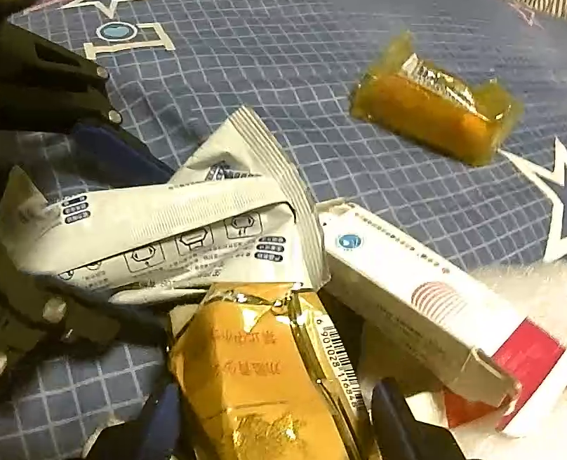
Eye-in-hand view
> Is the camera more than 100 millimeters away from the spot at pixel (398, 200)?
yes
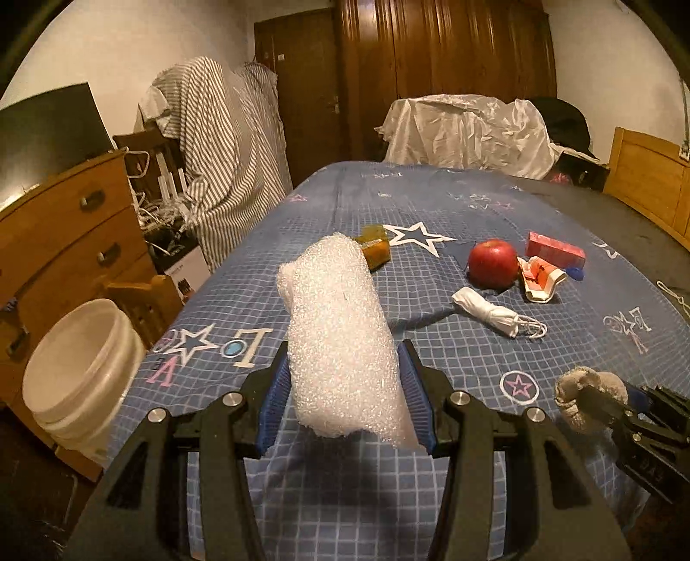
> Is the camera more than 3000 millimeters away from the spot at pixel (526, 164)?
no
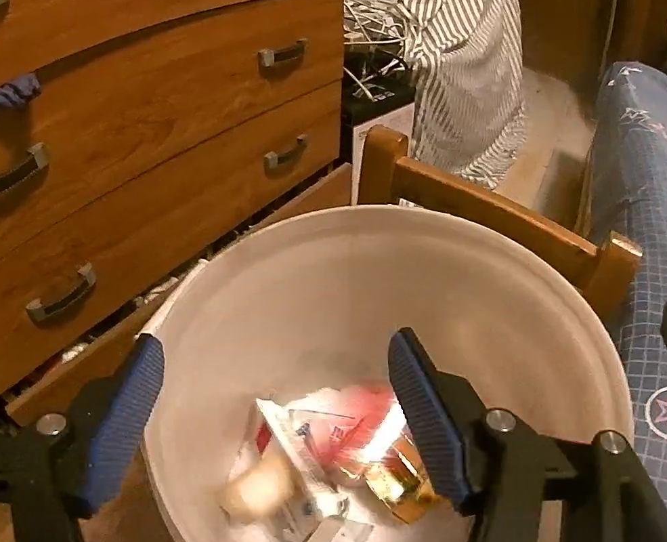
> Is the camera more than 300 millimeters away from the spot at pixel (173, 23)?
yes
